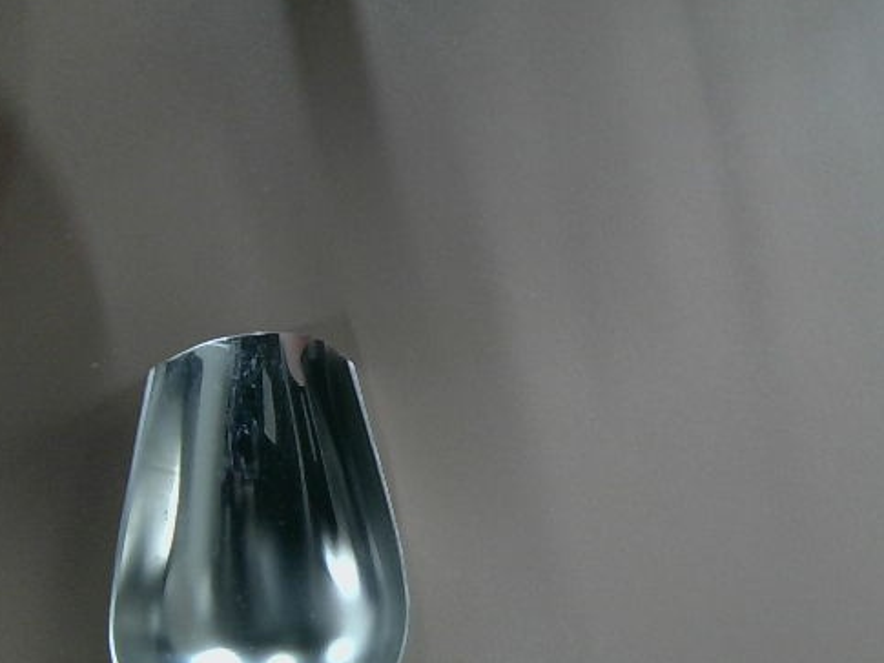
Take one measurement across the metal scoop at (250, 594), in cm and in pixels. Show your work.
Physical span ≈ 9.7 cm
Endpoints: (112, 594), (407, 594)
Span in the image = 407 − 112 = 295 px
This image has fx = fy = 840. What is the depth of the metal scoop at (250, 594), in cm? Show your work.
Depth = focal length × physical span / span in the image = 840 × 9.7 / 295 = 27.6 cm
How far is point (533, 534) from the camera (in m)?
0.323
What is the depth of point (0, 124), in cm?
29.1
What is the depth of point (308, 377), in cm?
29.4
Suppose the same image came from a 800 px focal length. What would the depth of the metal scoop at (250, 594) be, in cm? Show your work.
Depth = focal length × physical span / span in the image = 800 × 9.7 / 295 = 26.3 cm
